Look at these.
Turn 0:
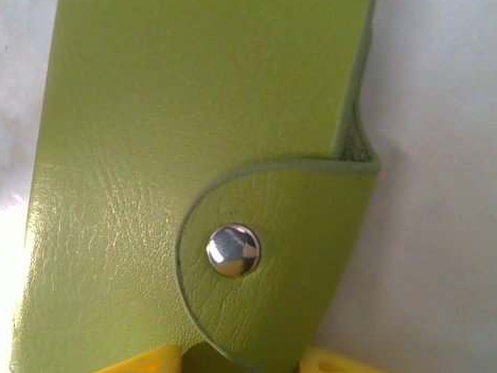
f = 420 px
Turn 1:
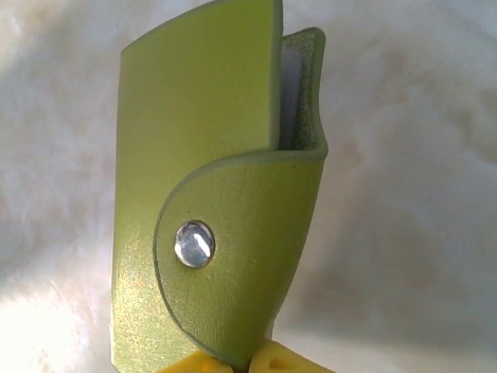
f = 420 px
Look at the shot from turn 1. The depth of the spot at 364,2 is 16.4 cm.
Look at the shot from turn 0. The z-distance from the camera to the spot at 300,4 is 7.6 cm.
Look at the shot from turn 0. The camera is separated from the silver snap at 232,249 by 7.5 cm.
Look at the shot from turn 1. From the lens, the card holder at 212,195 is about 8.0 cm away.
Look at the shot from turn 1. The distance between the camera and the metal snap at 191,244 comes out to 8.2 cm.
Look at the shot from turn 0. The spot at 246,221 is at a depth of 7.6 cm.
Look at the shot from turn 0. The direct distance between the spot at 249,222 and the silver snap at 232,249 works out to 0.6 cm.
